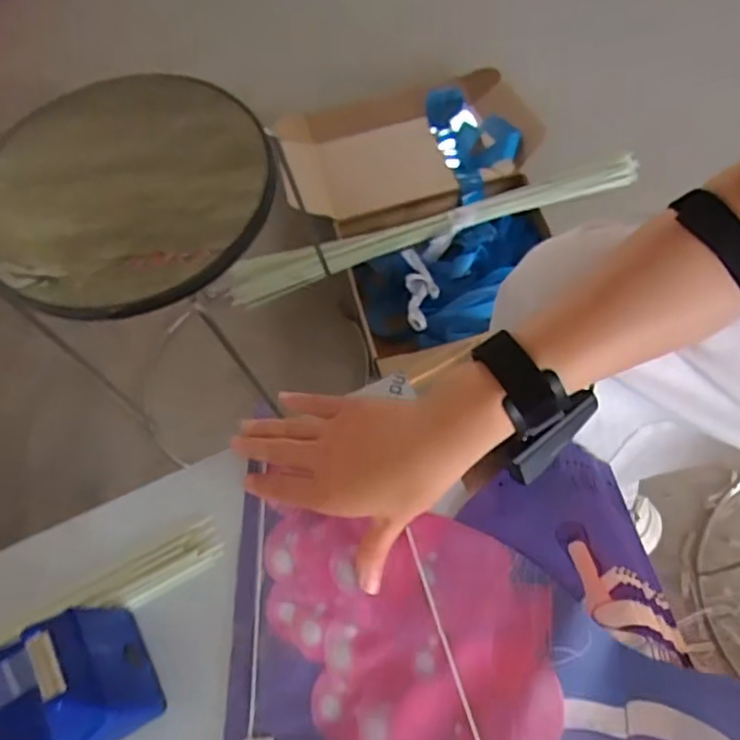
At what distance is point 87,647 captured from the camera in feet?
1.173

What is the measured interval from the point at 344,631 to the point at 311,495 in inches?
3.60

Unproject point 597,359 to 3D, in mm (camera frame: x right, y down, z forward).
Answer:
(131, -6, 353)

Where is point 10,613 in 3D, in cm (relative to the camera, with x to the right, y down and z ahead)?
(-23.4, 16.1, 44.2)

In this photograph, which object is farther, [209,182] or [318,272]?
[318,272]

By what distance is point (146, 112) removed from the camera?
28.24 inches

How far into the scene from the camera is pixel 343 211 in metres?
1.342

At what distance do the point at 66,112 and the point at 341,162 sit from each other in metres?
0.628

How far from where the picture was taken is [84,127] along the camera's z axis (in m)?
0.717

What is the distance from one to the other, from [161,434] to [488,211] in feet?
2.005

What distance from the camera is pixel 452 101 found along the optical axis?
51.02 inches

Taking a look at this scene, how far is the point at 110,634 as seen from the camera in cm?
38.8

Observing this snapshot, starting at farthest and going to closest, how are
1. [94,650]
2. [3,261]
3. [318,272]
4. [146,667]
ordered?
[318,272]
[3,261]
[146,667]
[94,650]

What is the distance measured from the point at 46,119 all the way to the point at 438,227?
0.544m

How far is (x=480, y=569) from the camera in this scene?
15.92 inches

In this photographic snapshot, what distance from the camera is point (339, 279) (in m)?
1.012

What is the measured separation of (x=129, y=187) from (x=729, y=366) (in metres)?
0.581

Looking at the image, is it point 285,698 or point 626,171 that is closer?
point 285,698

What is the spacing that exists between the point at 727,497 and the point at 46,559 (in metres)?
0.807

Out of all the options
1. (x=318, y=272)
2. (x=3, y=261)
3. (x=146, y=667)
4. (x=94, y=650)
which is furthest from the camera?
(x=318, y=272)

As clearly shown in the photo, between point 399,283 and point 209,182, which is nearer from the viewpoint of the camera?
point 209,182

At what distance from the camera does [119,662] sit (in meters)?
0.376

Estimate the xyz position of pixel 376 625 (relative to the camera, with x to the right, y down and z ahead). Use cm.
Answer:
(0.5, 16.3, 40.2)
